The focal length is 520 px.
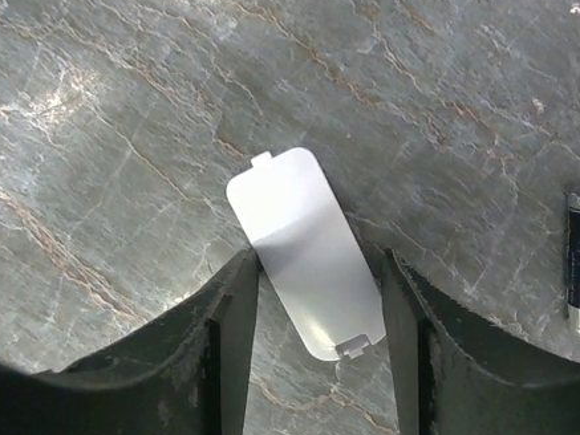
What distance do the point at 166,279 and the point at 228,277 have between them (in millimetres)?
44

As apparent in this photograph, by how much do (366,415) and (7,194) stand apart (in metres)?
0.128

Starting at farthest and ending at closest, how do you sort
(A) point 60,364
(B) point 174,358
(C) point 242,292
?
(A) point 60,364, (C) point 242,292, (B) point 174,358

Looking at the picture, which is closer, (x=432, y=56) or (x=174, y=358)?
(x=174, y=358)

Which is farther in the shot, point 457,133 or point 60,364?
point 60,364

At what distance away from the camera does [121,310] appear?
162mm

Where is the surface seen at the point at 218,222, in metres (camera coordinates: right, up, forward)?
(-0.020, -0.001, 0.152)

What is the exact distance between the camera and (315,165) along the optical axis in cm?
14.3

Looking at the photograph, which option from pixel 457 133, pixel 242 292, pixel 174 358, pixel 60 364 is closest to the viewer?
pixel 174 358

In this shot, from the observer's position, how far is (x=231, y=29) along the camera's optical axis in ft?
0.450

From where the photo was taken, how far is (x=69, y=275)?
16.0 cm

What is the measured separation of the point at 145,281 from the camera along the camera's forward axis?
159 mm

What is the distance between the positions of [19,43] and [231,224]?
0.075 m

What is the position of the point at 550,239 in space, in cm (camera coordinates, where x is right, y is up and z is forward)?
(7.6, -0.6, 14.7)

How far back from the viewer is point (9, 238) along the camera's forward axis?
158 mm

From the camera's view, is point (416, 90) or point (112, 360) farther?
point (416, 90)

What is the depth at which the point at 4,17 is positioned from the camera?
14.1 centimetres

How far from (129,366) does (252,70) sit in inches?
3.53

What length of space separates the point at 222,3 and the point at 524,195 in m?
0.099

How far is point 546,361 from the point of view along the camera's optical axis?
0.071 metres

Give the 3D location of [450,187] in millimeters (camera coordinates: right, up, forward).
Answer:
(46, 9, 144)

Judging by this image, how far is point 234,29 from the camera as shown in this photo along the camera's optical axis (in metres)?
0.137

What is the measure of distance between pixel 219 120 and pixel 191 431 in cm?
9.0
